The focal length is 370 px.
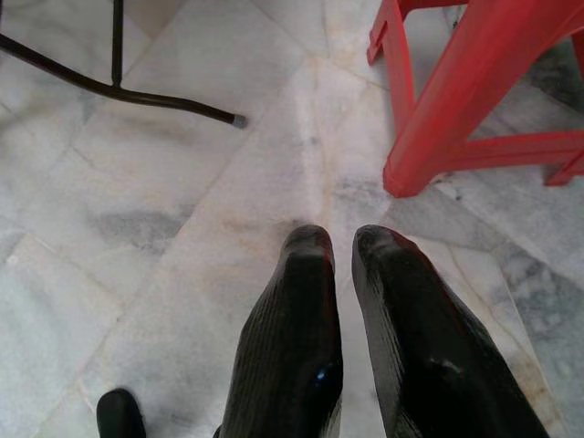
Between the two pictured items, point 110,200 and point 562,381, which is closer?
point 562,381

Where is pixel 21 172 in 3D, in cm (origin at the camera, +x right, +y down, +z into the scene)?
(-58.1, -9.5, 78.6)

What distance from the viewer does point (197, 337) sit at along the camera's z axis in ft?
2.171

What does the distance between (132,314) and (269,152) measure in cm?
40.3

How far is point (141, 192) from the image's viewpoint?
0.744 metres

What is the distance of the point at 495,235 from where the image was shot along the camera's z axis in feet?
2.241

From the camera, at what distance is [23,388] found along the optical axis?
67.1 cm

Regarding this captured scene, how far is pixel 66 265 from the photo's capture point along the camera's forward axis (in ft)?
2.364

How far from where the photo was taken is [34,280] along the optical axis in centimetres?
72.0

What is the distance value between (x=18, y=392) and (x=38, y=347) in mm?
81

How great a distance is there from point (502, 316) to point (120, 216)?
2.434ft

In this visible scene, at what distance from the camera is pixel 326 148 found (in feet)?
2.415

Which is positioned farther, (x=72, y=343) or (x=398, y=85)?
(x=72, y=343)

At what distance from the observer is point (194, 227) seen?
0.715m

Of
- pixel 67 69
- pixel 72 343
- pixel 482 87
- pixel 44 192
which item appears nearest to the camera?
pixel 482 87

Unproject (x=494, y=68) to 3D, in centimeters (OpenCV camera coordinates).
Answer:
(20.3, -14.8, 36.9)

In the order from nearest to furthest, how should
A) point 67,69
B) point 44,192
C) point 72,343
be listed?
point 67,69, point 72,343, point 44,192

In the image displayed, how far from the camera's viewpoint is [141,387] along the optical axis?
649mm

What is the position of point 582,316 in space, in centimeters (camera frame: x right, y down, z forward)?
(51.1, 17.6, 64.8)

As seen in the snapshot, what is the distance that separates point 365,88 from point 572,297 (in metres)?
0.548

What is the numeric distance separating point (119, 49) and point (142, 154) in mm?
201

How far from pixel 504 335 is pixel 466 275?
118 mm
